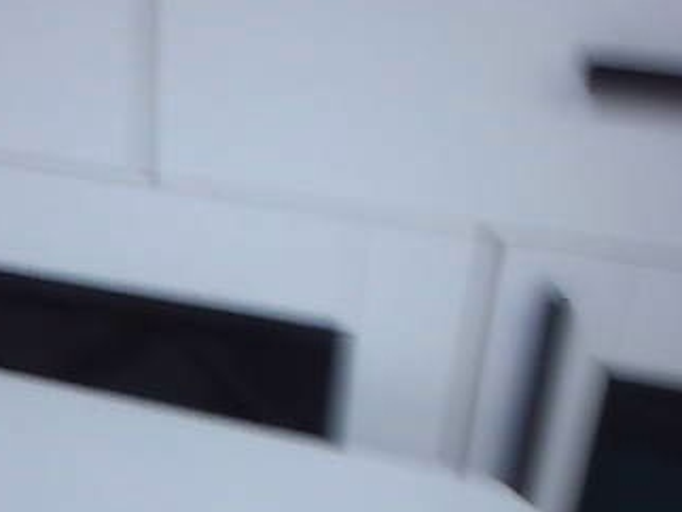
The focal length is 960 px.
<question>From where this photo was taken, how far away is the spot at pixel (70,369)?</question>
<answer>61.4 centimetres</answer>
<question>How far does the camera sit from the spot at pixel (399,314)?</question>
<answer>54.8 centimetres</answer>
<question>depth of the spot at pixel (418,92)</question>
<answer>50.2 centimetres</answer>
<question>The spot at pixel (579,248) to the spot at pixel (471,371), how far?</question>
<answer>9.5 centimetres</answer>
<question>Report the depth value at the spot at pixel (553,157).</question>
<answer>49.8 centimetres</answer>
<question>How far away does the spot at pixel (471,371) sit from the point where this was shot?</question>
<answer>55.1 centimetres</answer>
